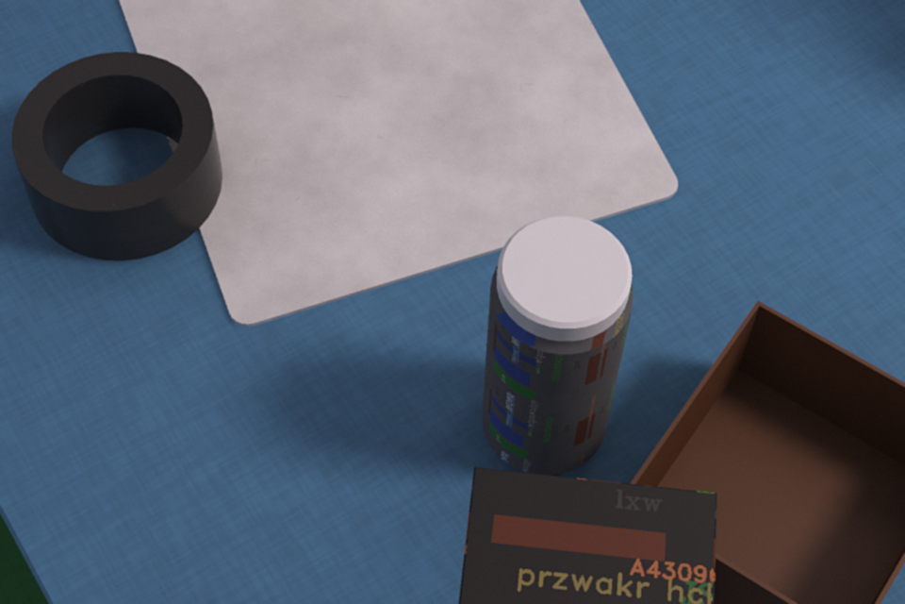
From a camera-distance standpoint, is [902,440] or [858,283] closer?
[902,440]

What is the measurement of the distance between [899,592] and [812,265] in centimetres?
19.4

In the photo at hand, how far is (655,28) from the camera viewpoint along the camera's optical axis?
0.99 m

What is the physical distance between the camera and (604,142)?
3.085 ft

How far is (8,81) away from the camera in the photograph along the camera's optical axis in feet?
3.15

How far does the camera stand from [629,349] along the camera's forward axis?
2.855 ft

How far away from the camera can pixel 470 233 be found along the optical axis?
2.969ft

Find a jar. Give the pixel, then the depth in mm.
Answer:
[554, 343], 717 mm

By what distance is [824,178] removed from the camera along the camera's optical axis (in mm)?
932

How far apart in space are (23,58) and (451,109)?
260mm

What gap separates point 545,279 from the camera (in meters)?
0.71

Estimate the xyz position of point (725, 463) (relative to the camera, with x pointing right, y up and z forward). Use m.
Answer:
(0.141, -0.083, 0.832)

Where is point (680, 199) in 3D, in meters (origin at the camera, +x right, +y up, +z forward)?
(0.130, 0.059, 0.923)

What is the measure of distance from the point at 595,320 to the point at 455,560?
16.8 cm

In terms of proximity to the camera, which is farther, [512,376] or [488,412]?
[488,412]

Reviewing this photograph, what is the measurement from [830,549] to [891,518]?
3.7 centimetres

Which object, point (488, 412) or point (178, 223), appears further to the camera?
point (178, 223)

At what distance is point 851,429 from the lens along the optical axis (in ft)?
2.75
